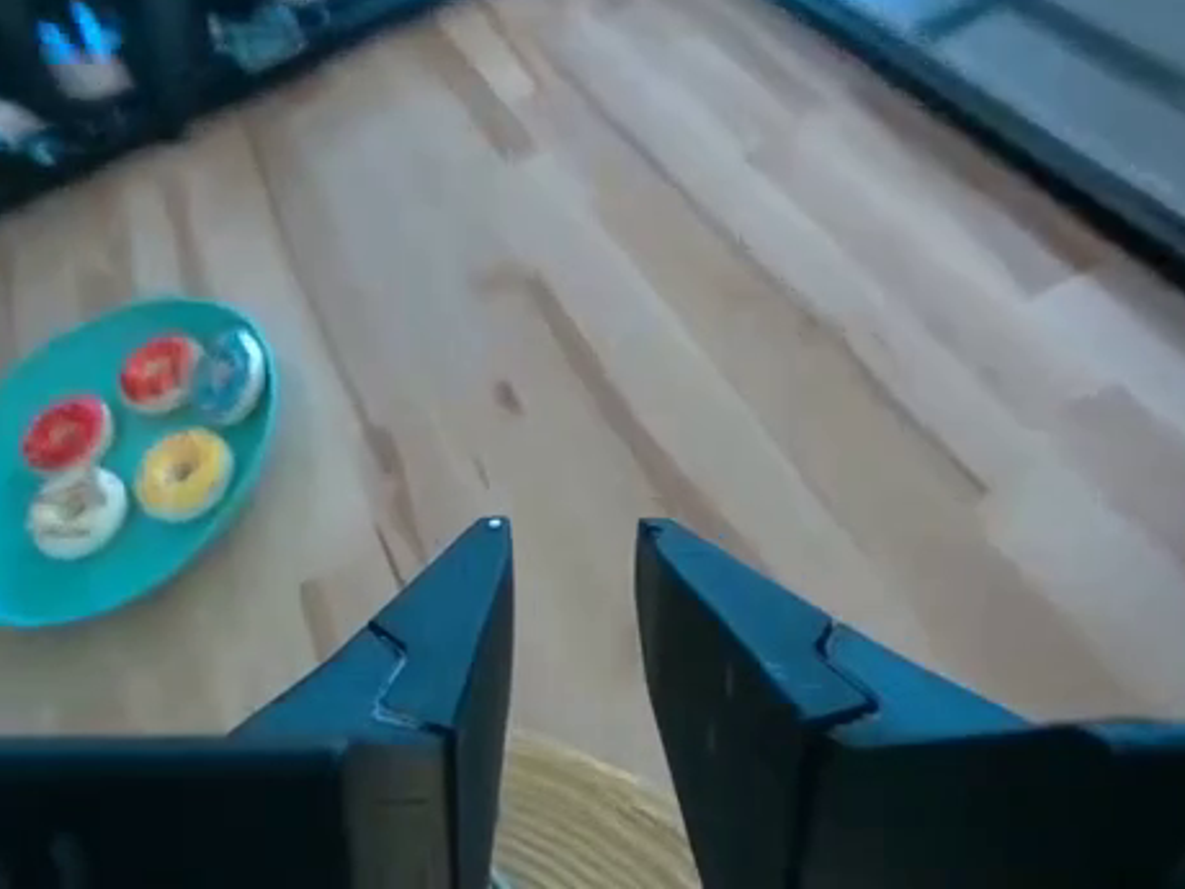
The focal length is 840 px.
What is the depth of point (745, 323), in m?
0.406
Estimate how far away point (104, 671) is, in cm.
38.1
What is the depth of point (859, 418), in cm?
36.3
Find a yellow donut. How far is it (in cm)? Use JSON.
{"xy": [184, 475], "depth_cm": 41.0}
